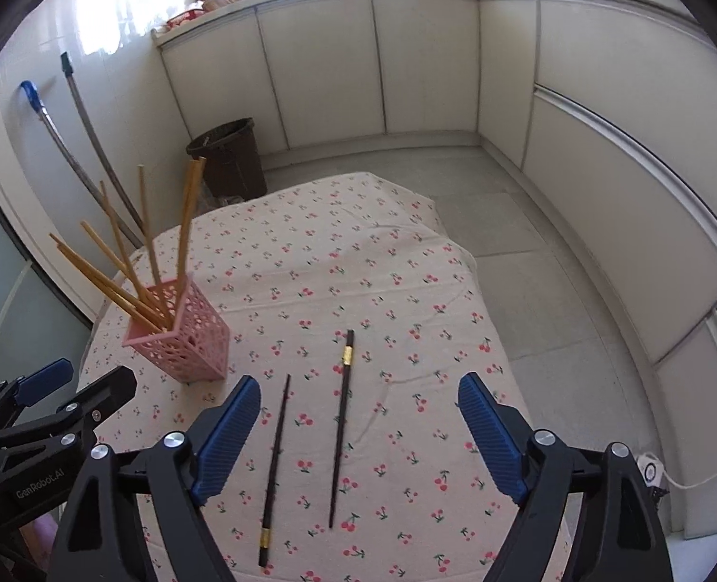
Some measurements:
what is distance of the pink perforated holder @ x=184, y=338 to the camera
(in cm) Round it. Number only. 23
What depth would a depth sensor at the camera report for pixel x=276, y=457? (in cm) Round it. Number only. 23
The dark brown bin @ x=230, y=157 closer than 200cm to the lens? yes
